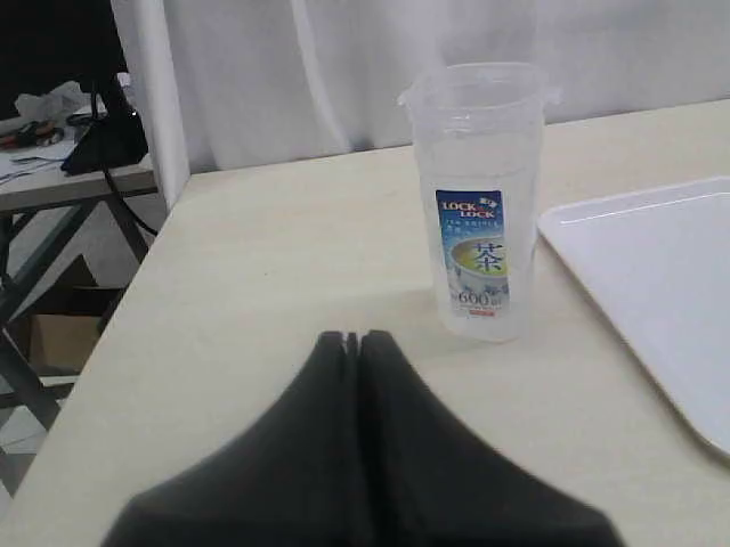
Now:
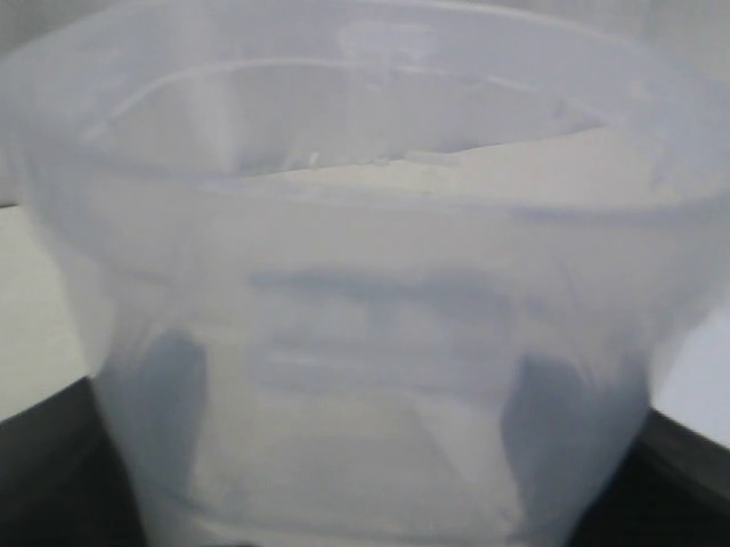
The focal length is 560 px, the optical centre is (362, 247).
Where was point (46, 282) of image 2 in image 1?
[366, 191]
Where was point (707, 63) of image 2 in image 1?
out of view
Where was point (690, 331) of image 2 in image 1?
out of view
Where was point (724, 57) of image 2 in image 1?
out of view
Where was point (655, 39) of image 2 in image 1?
out of view
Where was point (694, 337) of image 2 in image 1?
out of view
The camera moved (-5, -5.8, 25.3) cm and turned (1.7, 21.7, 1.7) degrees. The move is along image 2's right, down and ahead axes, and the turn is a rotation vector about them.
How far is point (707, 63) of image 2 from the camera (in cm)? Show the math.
Match in image 1: out of view, so can't triangulate
Estimated depth ≈ 51.6 cm
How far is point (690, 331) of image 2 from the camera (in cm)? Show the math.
Match in image 1: out of view, so can't triangulate
Estimated depth ≈ 27.9 cm
